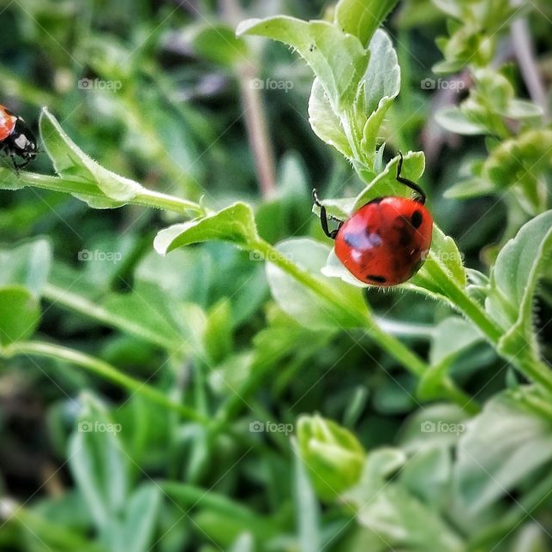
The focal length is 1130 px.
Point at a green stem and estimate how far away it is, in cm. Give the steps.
Pixel: (104, 374)
Edges: (13, 343), (210, 420)
Size in the image = sqrt((210 - 13)^2 + (420 - 343)^2) = 212 px
Physical size: about 1.4 cm
Depth = focal length * physical size / size in the image = 1130 * 1.4 / 212 = 7.5 cm
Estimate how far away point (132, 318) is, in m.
0.083
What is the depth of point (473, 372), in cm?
8.4
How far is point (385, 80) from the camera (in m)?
0.059
